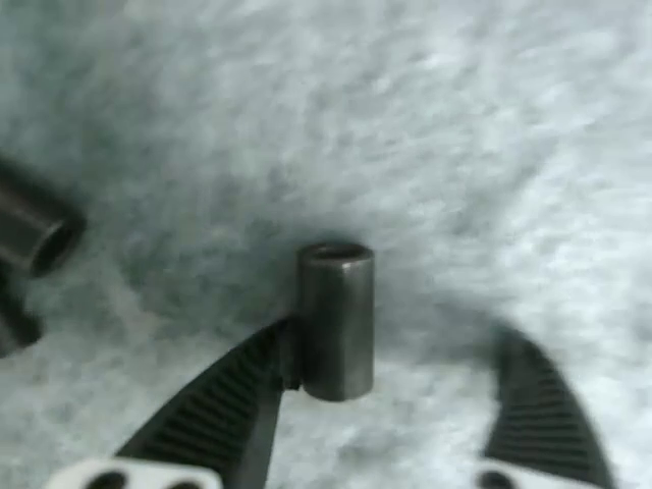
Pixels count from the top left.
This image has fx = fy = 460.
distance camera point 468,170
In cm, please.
10.3 centimeters
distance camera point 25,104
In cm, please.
10.7 centimeters
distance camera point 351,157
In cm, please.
10.4 centimeters
